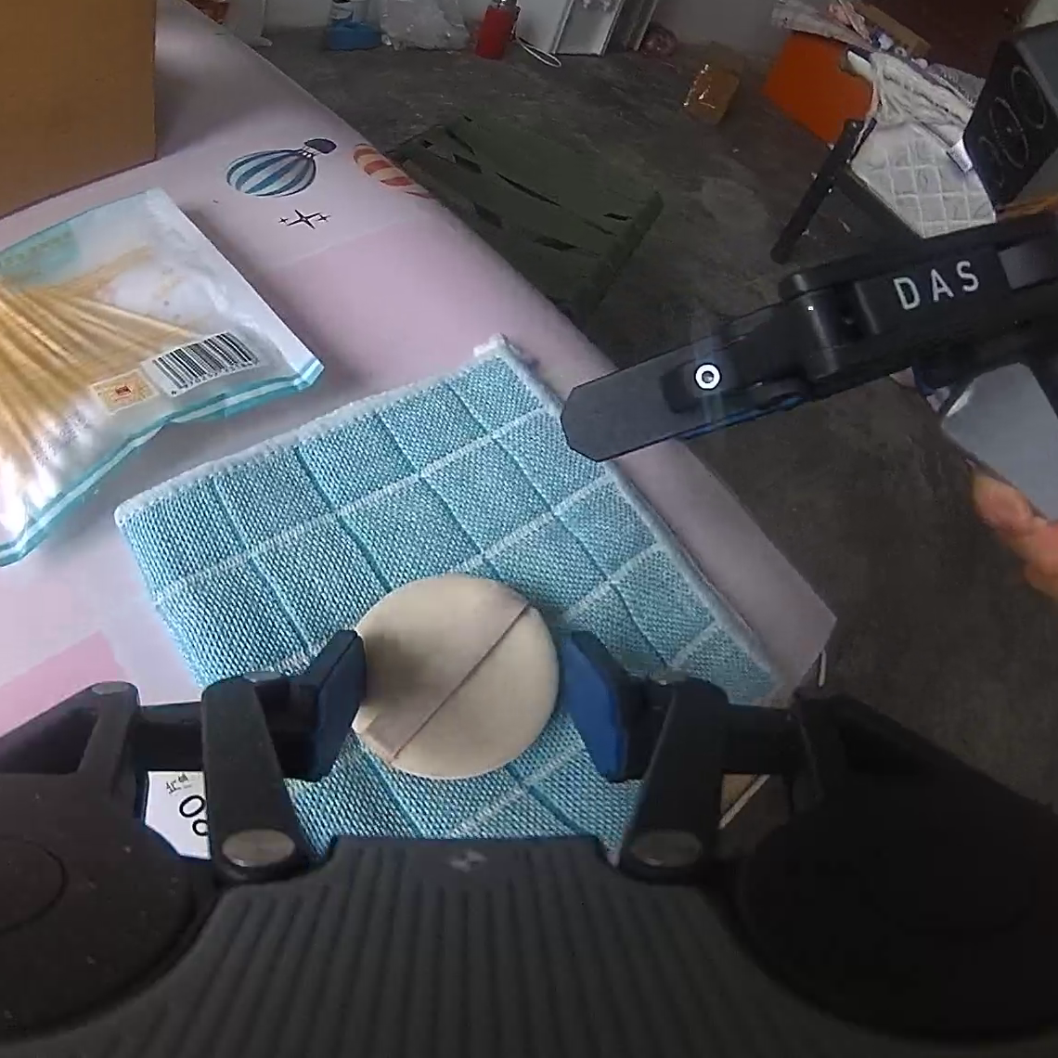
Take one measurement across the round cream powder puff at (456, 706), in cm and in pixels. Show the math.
Actual size ~ 4.7 cm
Edges: (453, 779), (462, 575)
Size in the image = sqrt((462 - 453)**2 + (779 - 575)**2) = 204 px
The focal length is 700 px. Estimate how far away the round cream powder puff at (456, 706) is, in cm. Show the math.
Depth = focal length * actual size / size in the image = 700 * 4.7 / 204 = 16.1 cm
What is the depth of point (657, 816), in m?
0.064
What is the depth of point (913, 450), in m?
1.123
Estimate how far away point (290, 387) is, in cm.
20.9
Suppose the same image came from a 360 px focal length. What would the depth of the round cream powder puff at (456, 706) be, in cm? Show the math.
Depth = focal length * actual size / size in the image = 360 * 4.7 / 204 = 8.3 cm
